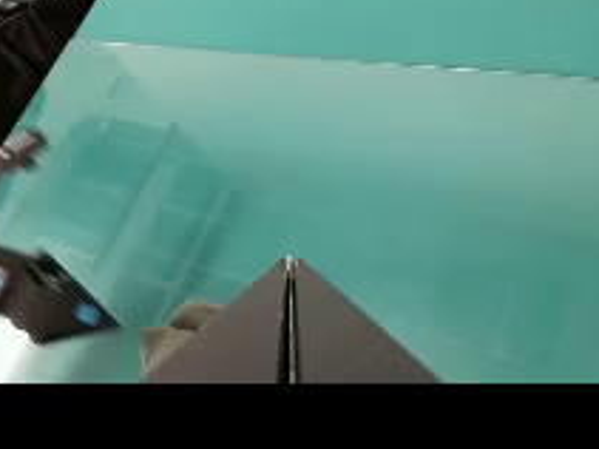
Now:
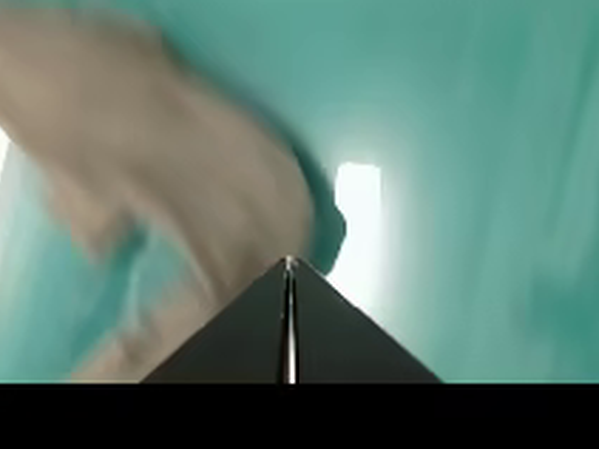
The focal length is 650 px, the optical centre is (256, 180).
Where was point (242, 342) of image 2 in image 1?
on the gripper
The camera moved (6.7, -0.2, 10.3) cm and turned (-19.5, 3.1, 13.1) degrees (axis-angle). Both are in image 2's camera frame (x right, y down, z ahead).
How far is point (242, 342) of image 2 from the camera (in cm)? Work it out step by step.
Same point in image 1: it moves with the camera, so can't triangulate
Depth by eye: about 11.8 cm
